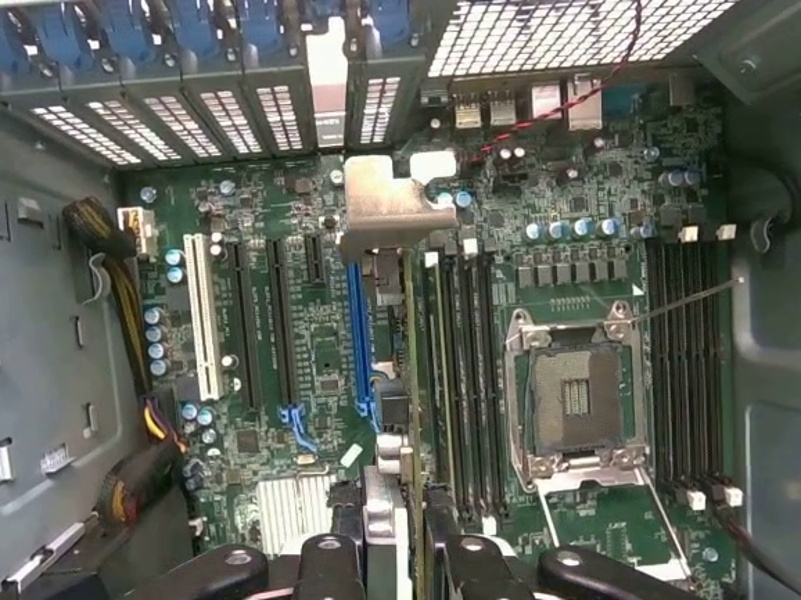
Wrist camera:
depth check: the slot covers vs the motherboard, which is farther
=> The motherboard is further.
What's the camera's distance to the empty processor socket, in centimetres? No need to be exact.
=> Roughly 30 centimetres from the viewpoint.
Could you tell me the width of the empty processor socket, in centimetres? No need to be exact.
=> I'd estimate 5 centimetres.
